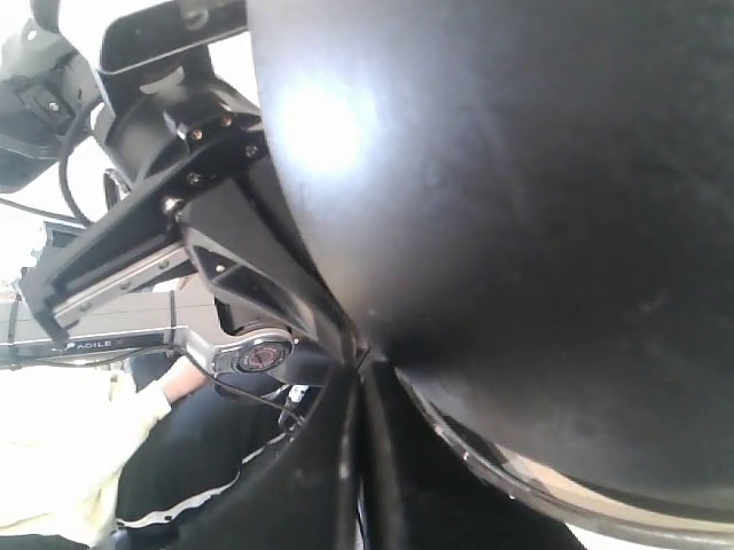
1. Seen from the camera, which is farther off, the spot at (145, 321) or the spot at (342, 528)?
The spot at (145, 321).
2. For the log: distance between the spot at (145, 321) and the spot at (229, 507)? Round it. Spell it out.
Fifty-three centimetres.
3. Can you tell how far the spot at (388, 473) is from the camera? Round it. Spell it out.
Eight centimetres.
